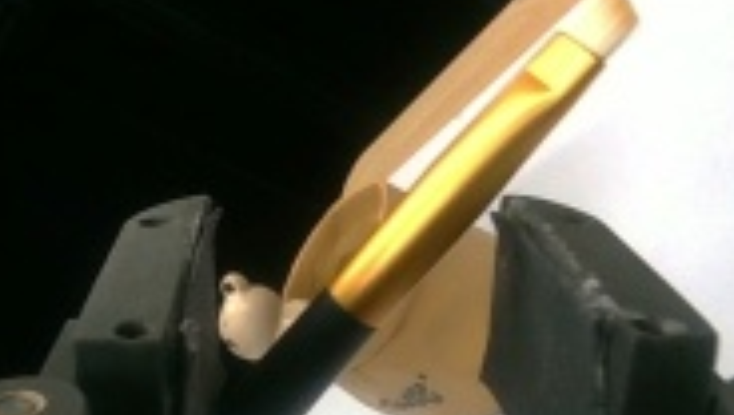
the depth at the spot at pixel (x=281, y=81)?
~1.40m
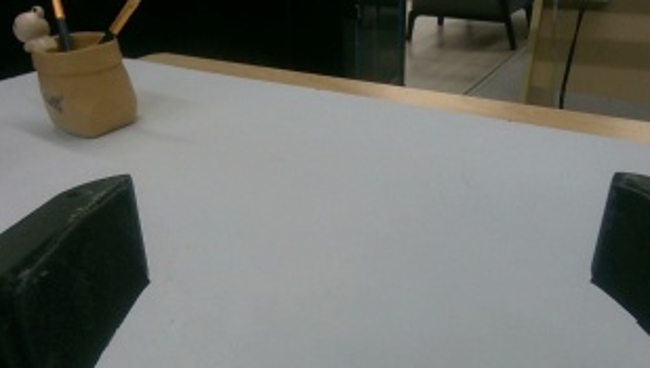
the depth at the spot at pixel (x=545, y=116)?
~0.45m
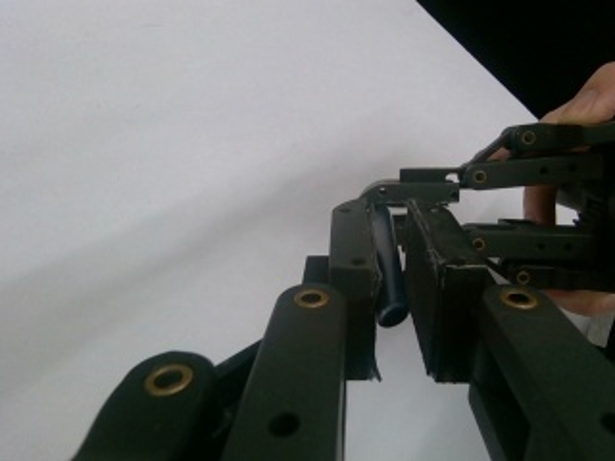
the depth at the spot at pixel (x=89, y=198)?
~0.19m
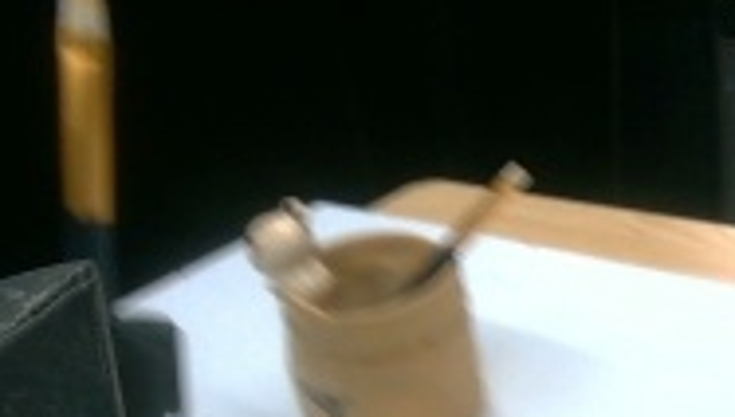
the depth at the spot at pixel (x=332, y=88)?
~1.47m
